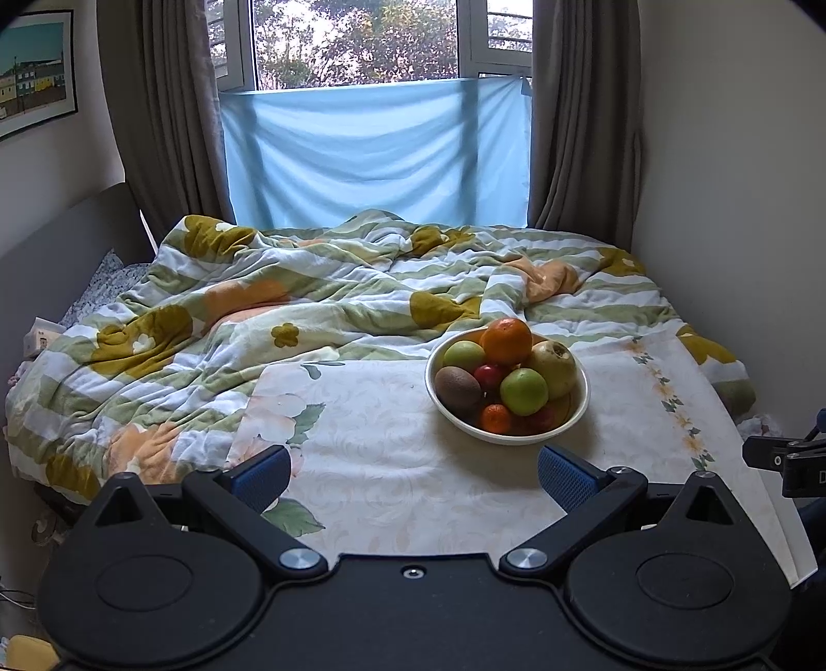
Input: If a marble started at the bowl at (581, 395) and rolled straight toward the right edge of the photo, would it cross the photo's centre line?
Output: No
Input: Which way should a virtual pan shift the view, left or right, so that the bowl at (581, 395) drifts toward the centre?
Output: Right
